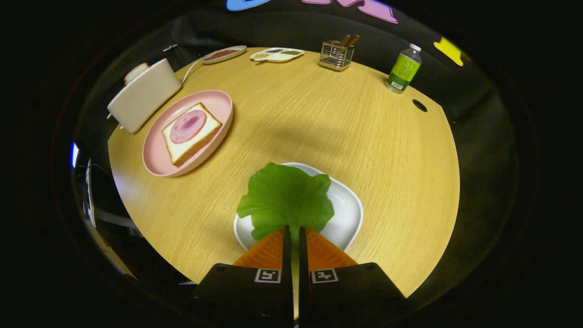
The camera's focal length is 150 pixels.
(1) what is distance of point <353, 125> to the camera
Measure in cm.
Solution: 25.1
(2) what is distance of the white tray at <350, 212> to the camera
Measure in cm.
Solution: 17.7
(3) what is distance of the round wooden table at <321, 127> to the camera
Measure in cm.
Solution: 25.0
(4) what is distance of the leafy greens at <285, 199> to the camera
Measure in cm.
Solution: 16.6
